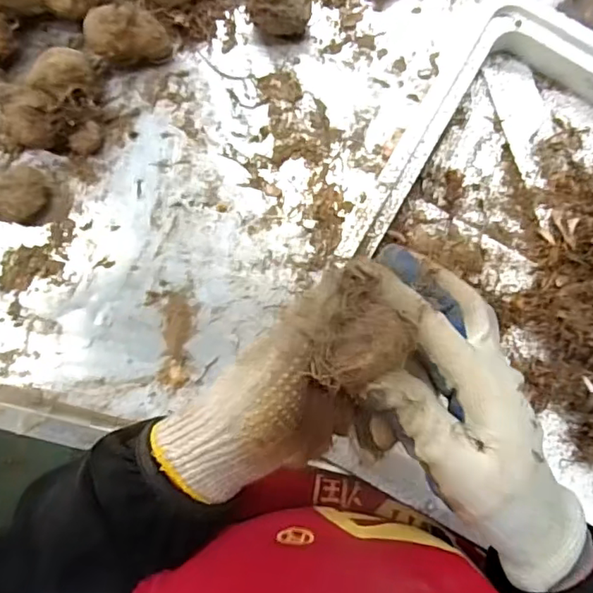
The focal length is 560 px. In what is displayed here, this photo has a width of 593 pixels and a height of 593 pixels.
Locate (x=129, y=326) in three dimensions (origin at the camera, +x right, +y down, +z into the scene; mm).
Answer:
(-136, 24, 475)

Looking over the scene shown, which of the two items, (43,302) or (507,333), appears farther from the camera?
(43,302)

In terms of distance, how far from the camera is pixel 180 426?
0.295m

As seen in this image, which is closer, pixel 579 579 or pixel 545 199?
pixel 579 579

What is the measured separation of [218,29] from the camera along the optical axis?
1.566 feet

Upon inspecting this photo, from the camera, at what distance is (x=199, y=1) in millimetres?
477

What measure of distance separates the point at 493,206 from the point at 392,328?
0.783 ft

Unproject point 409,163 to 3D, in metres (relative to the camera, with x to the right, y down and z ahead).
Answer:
(0.085, -0.101, 0.410)

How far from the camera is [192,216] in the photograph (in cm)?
47.7

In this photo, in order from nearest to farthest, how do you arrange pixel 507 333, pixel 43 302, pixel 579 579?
pixel 579 579 < pixel 507 333 < pixel 43 302

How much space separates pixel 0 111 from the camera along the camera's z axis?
0.443 metres

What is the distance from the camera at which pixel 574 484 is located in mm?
426

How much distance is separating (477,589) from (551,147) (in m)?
0.343

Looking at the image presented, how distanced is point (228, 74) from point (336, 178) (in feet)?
0.419

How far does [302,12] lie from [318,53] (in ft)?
0.129

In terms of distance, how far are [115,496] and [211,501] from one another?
4.8 centimetres

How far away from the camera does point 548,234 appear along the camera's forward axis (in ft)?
1.426

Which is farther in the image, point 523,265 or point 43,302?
point 43,302

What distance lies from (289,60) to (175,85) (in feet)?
0.325

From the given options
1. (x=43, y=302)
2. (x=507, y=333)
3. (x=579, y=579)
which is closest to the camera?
(x=579, y=579)

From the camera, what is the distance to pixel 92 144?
0.472 meters

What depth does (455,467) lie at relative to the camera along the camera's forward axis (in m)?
0.259

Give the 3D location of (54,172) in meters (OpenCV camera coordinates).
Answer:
(-0.199, -0.104, 0.483)
